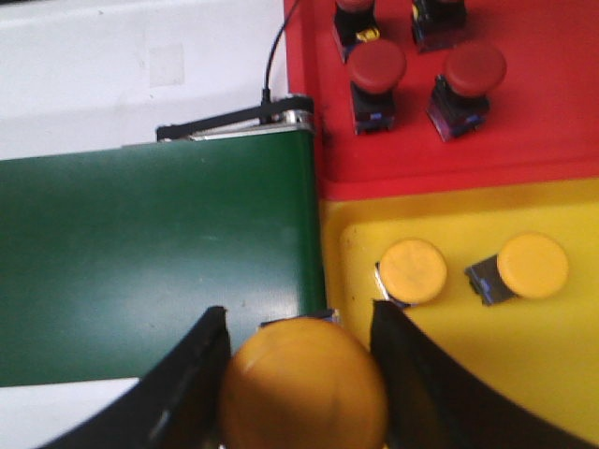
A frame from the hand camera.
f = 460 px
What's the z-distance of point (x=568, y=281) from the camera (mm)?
Depth: 326 mm.
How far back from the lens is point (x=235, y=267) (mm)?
Around 279 mm.
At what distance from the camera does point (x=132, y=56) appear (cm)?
Estimated at 40.8 cm.
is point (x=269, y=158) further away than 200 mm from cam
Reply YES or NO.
YES
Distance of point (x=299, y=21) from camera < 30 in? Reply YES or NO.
YES
